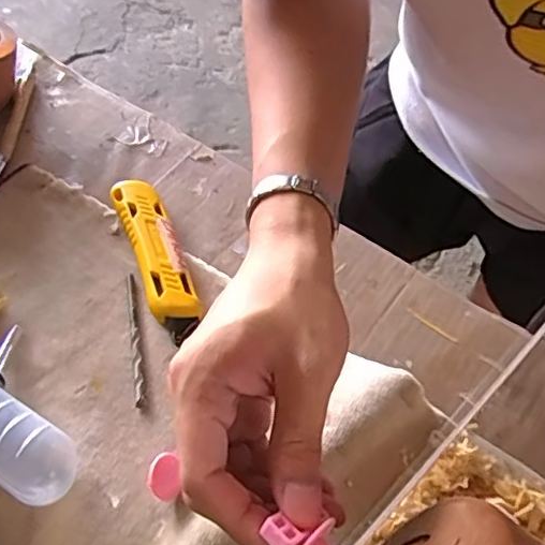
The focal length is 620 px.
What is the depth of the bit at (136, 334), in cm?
39.2
